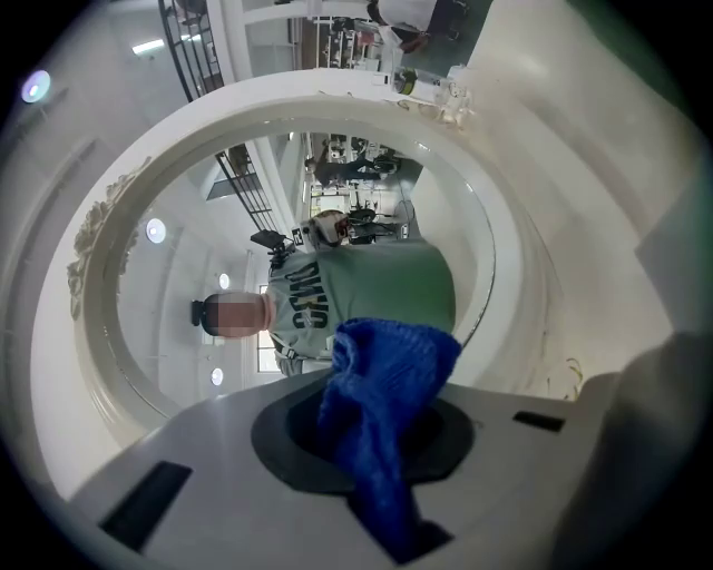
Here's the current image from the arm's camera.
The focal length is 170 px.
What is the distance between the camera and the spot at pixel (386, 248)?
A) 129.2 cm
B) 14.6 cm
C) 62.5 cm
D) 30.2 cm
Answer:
C
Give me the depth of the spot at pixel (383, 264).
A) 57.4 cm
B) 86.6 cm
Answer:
A
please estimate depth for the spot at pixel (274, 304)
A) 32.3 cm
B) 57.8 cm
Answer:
B
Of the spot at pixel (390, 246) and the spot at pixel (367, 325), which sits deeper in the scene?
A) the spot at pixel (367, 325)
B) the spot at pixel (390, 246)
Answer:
B
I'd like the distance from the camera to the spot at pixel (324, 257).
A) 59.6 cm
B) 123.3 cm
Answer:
A
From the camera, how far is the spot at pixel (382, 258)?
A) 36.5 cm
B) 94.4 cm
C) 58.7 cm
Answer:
C
